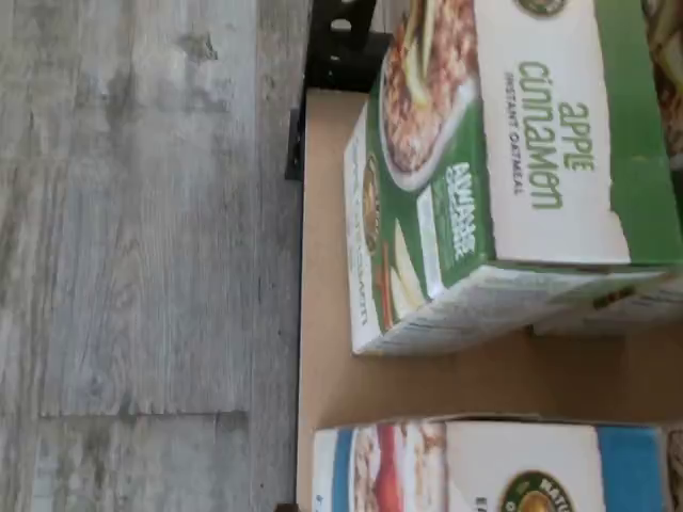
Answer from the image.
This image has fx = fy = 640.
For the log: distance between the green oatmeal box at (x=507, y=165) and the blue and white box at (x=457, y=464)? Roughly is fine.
9 cm
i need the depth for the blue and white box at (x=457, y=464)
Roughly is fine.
16 cm
